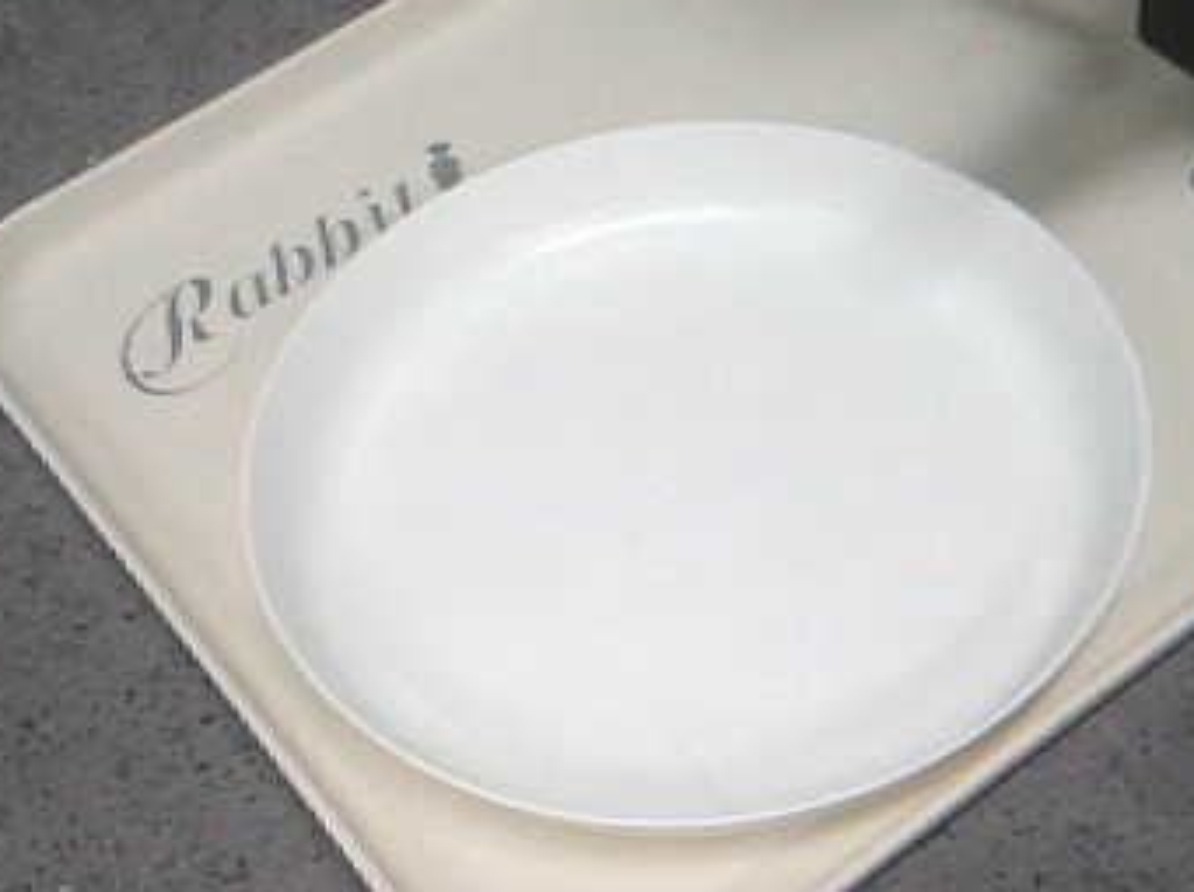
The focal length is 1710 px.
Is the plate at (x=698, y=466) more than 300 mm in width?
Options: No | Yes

No

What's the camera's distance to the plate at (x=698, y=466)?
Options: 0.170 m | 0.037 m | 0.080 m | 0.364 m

0.364 m

